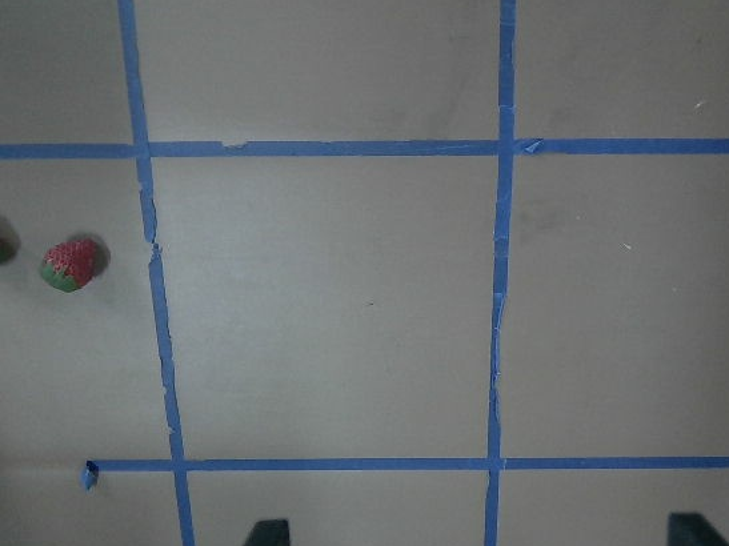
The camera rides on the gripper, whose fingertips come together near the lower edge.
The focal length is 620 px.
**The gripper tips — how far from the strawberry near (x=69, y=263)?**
35.9 centimeters.

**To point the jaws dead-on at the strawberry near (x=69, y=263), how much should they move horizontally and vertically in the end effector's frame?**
Left by 25.0 centimeters / up by 6.2 centimeters.

